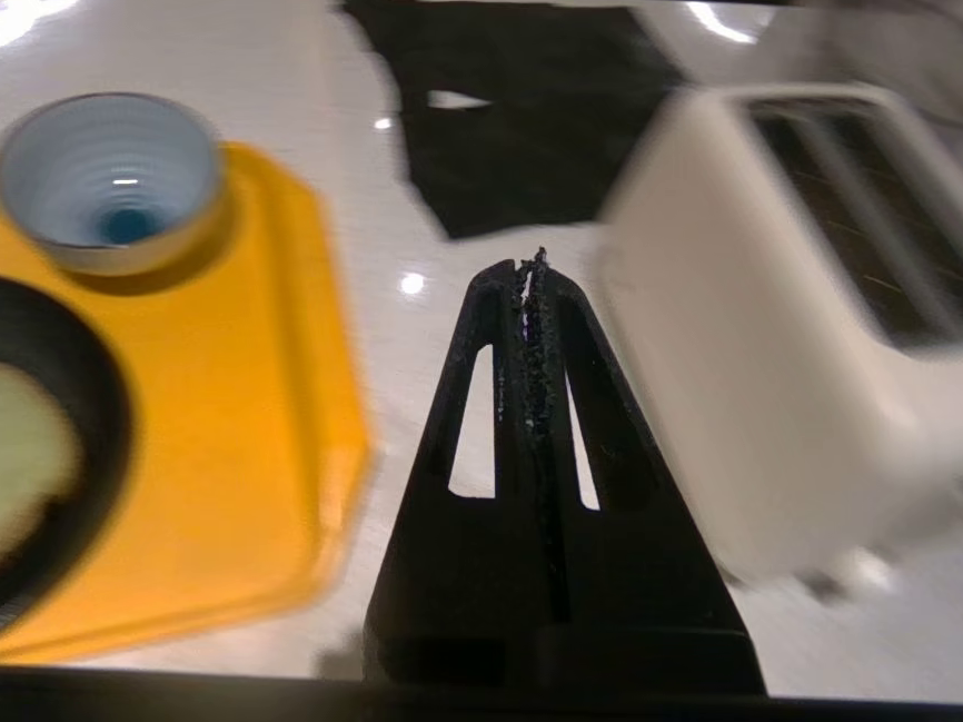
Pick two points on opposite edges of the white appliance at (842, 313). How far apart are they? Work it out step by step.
Physical span ≈ 20.3 cm
Opposite edges: (731, 88), (941, 512)
Apparent span = √((941 - 731)² + (512 - 88)²) = 473 px
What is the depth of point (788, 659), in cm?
36.6
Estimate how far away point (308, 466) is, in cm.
36.1
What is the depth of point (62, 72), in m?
0.496
